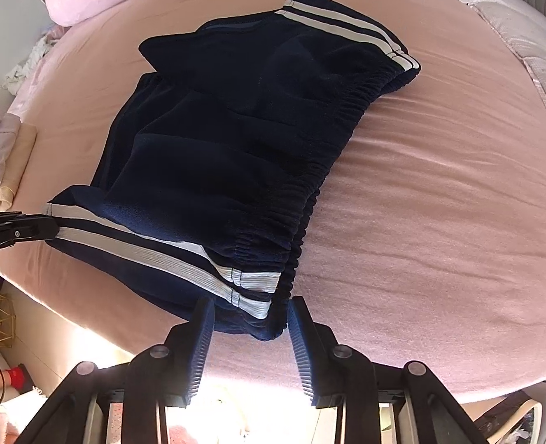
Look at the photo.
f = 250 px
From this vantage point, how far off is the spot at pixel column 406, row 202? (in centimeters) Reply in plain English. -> In this image, the depth of the spot at pixel column 406, row 202 is roughly 16.3 cm.
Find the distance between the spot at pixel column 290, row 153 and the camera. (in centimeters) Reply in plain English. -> Relative to the camera, the spot at pixel column 290, row 153 sits at a depth of 18.3 cm.
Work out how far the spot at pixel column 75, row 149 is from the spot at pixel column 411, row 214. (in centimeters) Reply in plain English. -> The 3D distance between the spot at pixel column 75, row 149 and the spot at pixel column 411, row 214 comes to 38.5 cm.
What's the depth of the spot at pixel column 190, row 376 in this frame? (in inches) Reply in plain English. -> The spot at pixel column 190, row 376 appears at a camera distance of 2.5 in.
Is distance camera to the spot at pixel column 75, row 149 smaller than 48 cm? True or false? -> True
